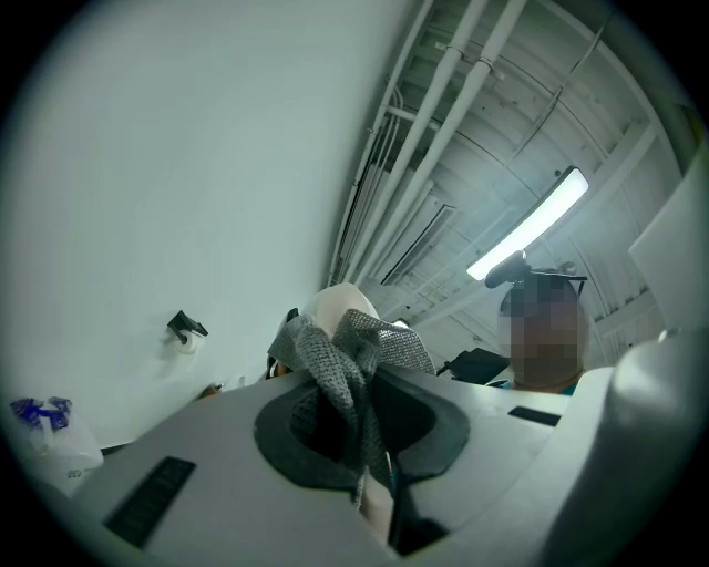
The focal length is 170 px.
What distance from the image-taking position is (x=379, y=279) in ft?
6.79

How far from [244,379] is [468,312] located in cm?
255.7

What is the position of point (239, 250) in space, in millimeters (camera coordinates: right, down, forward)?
(-541, -156, 707)

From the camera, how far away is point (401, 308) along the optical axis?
8.609 feet

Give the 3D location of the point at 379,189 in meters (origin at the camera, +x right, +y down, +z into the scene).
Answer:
(0.214, -0.753, 1.234)

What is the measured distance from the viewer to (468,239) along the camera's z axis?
1.38 meters

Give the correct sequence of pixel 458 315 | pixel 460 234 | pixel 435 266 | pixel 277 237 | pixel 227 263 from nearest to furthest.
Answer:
pixel 227 263 < pixel 277 237 < pixel 460 234 < pixel 435 266 < pixel 458 315

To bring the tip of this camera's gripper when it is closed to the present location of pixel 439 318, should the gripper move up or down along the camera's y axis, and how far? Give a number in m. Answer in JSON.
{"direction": "down", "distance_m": 0.407}

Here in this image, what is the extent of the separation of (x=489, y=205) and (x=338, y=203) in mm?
1273

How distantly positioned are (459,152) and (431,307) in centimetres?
189.8

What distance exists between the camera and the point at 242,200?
1.790 feet

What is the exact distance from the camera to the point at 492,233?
1203 mm

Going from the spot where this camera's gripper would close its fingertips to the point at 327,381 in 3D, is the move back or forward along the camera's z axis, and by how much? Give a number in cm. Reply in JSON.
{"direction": "back", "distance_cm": 3.6}

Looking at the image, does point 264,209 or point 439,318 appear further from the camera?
point 439,318

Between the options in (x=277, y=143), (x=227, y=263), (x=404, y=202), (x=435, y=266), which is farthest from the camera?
(x=435, y=266)

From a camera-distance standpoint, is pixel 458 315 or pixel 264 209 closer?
pixel 264 209

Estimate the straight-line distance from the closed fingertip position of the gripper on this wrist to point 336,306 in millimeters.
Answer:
77

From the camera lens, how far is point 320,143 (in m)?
0.69

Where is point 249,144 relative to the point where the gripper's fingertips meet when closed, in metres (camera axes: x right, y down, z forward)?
(-0.351, -0.517, 0.298)

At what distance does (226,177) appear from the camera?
1.387 feet

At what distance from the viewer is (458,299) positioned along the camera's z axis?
5.657 feet

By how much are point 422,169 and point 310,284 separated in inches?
65.16

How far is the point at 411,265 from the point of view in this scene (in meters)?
1.81

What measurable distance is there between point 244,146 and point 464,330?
2.99 m

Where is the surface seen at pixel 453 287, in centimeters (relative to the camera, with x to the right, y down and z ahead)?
(120.9, 4.8, 183.2)

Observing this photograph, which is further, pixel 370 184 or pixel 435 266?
pixel 435 266

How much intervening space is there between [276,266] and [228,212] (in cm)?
60.5
